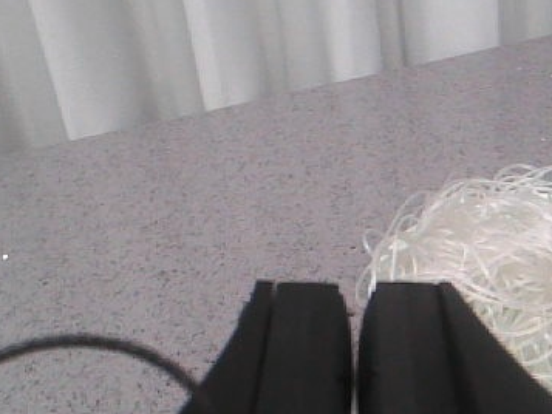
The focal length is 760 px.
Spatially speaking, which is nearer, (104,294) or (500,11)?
(104,294)

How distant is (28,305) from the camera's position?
0.510 m

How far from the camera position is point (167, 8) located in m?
0.707

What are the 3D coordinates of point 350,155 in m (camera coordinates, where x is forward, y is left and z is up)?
(0.606, -0.059, 0.042)

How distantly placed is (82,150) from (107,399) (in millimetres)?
322

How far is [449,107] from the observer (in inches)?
25.54

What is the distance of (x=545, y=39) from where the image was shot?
2.446ft

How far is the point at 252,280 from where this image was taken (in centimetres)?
48.6

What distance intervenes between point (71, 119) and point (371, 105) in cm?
27.4

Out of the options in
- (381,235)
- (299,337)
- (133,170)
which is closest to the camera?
(299,337)

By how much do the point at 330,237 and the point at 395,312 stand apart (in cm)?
40.4

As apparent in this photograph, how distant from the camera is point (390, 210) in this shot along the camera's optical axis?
0.526m

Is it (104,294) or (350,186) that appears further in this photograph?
(350,186)

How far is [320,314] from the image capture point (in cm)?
10.7

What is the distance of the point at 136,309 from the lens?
484 mm

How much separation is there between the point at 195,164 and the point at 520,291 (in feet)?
1.158

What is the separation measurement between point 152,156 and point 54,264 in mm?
152

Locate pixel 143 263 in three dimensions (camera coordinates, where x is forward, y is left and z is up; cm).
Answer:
(52.6, 8.8, -3.7)

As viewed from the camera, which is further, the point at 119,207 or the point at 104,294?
the point at 119,207

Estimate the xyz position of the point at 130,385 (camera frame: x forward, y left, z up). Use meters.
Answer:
(0.428, 0.077, -0.095)

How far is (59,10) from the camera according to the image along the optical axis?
2.174ft

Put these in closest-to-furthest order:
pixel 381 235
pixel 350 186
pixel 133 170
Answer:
pixel 381 235 → pixel 350 186 → pixel 133 170

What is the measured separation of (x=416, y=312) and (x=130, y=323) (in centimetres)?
38.4
